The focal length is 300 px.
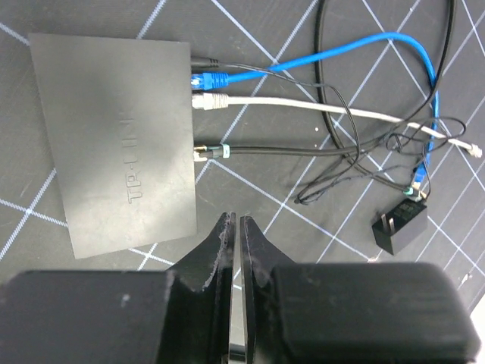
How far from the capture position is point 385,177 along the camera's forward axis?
0.396 meters

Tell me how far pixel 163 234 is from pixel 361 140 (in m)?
0.250

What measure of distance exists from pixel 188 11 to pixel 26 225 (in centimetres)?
20.8

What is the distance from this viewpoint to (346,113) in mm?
323

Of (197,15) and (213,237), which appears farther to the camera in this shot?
(197,15)

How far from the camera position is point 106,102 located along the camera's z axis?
20.3 centimetres

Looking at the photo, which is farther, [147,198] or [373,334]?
[147,198]

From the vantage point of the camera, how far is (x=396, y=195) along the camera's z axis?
1.373 ft

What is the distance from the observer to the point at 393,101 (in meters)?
0.357

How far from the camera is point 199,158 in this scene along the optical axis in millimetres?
251

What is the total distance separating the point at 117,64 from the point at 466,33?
0.426 m

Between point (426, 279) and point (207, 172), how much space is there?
255 millimetres

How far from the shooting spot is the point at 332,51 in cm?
28.7

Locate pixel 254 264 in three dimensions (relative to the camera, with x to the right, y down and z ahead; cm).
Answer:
(0.3, 2.3, 8.3)

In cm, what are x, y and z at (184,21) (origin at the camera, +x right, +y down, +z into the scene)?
(-4.5, -12.7, 23.1)

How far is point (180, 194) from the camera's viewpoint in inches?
9.77

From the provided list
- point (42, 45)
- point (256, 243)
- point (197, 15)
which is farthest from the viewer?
point (197, 15)
